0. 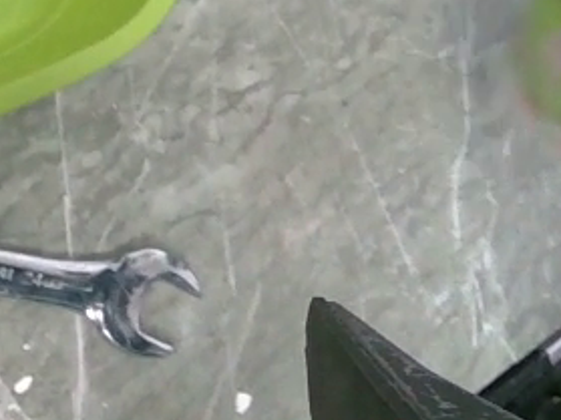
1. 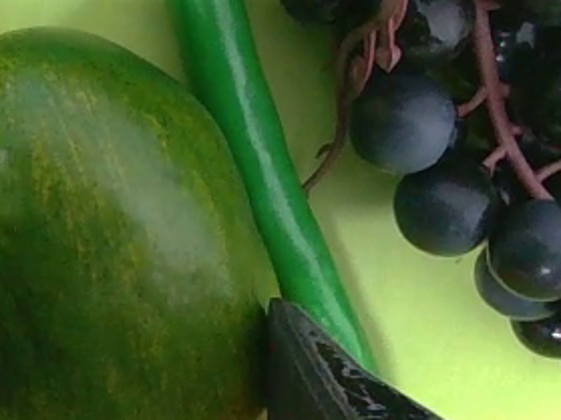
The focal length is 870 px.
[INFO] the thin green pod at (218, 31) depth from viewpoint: 15.7cm
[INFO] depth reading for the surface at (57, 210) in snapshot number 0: 35.6cm
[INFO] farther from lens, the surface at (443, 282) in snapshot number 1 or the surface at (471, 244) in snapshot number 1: the surface at (443, 282) in snapshot number 1
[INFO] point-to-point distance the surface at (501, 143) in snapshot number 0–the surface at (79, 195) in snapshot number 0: 24.9cm
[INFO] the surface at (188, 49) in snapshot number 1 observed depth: 15.9cm
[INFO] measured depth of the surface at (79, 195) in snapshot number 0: 36.2cm
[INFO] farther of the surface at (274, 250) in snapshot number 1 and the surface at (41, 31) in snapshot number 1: the surface at (274, 250) in snapshot number 1
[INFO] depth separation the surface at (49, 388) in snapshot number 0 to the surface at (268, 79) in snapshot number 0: 6.1cm
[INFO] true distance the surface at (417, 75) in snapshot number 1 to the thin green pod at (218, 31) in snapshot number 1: 3.6cm
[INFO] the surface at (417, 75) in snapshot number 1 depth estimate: 15.2cm
